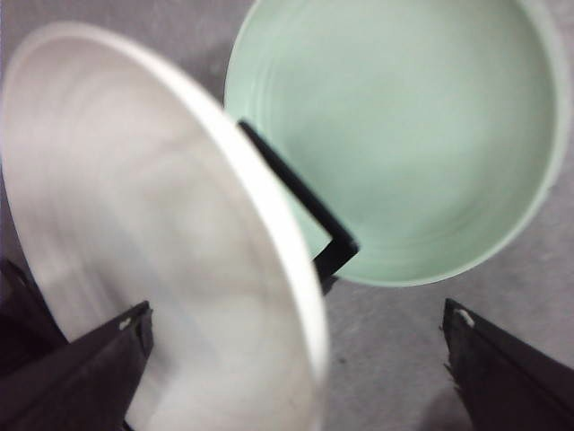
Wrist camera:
Tell me: point (51, 61) or point (409, 272), which is nearer the camera?
Answer:
point (51, 61)
Camera distance of point (300, 167) in inches? Number only.
Answer:
11.6
I'd like to know the distance between point (549, 256) and point (300, 167). (Unit: inches) Number only.
Answer:
9.0
Please report how much more distance separates the camera from point (428, 408) than from point (76, 88). (Unit: inches) Number only.
Answer:
4.1
